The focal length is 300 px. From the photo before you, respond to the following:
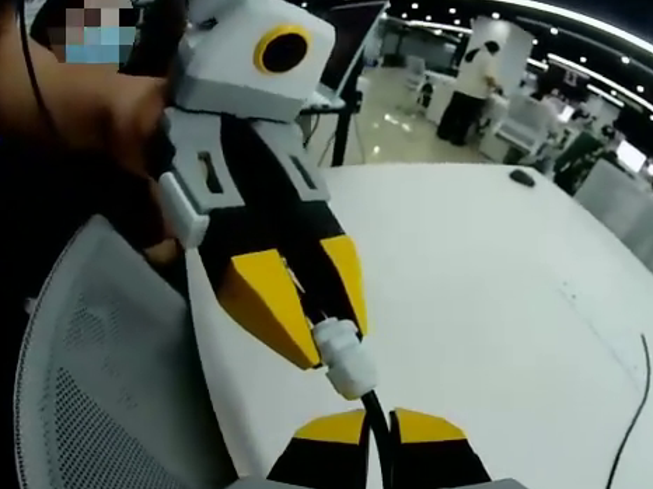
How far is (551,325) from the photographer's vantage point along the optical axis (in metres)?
0.359

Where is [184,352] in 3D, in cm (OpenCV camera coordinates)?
(-16.6, 11.7, 29.5)

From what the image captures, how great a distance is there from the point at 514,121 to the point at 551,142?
1.612ft

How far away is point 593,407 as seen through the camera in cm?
24.0

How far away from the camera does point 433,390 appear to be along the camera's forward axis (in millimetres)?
282

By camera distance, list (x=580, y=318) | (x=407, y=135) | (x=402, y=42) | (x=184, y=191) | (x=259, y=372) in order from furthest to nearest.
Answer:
1. (x=402, y=42)
2. (x=407, y=135)
3. (x=580, y=318)
4. (x=259, y=372)
5. (x=184, y=191)

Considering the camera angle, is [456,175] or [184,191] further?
[456,175]

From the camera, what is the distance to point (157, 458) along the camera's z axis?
0.566 ft

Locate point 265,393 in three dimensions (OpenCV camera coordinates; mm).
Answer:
(-66, 148, 270)

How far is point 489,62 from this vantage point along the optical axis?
2.531 meters

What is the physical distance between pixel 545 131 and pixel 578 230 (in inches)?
88.09

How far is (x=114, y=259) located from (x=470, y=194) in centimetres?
71.4

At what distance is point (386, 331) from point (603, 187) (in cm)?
108.4

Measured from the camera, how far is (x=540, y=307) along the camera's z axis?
0.388 meters

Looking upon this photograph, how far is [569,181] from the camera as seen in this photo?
184.2cm

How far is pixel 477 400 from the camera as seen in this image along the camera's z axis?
0.885ft

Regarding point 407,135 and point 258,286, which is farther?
point 407,135
